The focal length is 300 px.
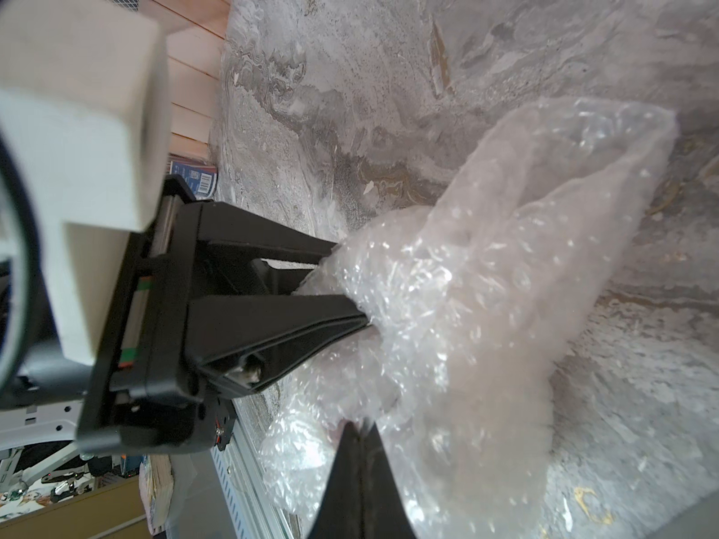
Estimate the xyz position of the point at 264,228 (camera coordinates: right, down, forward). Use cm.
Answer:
(-3.9, -1.6, 12.6)

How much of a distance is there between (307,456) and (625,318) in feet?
0.499

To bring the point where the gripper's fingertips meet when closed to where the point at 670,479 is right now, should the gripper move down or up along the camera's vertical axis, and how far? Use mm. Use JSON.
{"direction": "down", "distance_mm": 27}

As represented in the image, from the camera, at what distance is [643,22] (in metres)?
0.125

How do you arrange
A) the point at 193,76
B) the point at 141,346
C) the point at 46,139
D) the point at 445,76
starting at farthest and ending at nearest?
the point at 193,76
the point at 445,76
the point at 141,346
the point at 46,139

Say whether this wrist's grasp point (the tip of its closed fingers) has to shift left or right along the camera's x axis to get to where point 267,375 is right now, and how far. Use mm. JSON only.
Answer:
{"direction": "left", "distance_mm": 41}

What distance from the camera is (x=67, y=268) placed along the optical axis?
73 mm

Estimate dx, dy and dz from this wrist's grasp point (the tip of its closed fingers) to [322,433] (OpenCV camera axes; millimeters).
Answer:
(-18, 18, 38)

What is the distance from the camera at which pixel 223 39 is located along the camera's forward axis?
55.8 centimetres

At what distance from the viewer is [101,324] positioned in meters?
0.097

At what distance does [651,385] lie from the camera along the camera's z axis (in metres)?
0.122

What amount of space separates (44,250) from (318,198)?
245 millimetres

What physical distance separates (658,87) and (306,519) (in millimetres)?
187

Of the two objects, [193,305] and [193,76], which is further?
[193,76]

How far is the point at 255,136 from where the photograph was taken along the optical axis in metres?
0.423

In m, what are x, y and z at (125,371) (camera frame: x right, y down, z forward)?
(-0.070, 0.028, 0.091)

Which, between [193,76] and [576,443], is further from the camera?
[193,76]

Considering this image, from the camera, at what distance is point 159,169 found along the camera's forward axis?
0.229 feet

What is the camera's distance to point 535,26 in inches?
6.16

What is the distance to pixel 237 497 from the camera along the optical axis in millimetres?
429

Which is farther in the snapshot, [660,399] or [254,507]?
[254,507]

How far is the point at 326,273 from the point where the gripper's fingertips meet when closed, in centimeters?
5.9

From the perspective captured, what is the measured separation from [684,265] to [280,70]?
40.8cm

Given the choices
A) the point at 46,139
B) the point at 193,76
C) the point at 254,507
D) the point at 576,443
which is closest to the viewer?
the point at 46,139

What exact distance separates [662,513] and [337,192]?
0.868 ft

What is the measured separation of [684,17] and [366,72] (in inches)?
7.70

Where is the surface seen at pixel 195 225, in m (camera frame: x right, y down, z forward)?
(-0.061, -0.016, 0.114)
